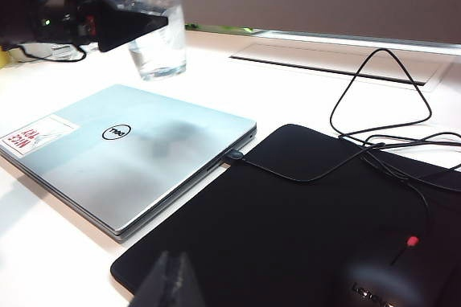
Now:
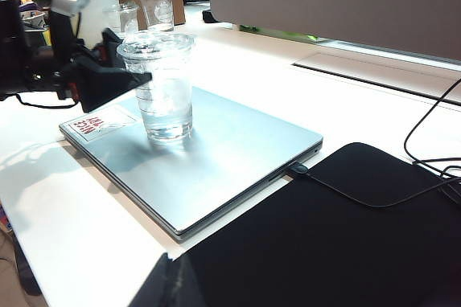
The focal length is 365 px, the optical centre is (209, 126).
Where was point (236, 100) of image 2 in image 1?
[176, 97]
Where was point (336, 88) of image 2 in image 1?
[270, 76]
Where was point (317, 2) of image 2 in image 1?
out of view
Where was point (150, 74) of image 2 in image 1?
moved
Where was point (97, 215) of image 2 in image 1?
[35, 228]
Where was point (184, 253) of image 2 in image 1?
[125, 252]
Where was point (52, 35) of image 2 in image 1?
moved
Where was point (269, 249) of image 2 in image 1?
[207, 235]
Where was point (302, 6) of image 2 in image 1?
out of view
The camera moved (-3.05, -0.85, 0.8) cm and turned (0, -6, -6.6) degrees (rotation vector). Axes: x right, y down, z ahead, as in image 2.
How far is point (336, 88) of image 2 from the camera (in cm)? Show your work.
Same point in image 1: (270, 76)
Lens distortion: small
Without the rotation = (270, 76) rotated by (0, 6, 6.6) degrees = (316, 85)
Shift in x = 316 - 336 = -20 px
Pixels from centre = 316 - 209 = 107 px
Depth = (focal length * move right - pixels from centre * move ahead) / shift = (365 * (-3.05) - 107 * 0.8) / (-20) = (-1113.25 - 85.6) / (-20) = -1198.85 / (-20) = 59.9 cm
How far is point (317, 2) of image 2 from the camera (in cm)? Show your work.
Same point in image 1: out of view, so can't triangulate
Estimated depth: about 76.7 cm
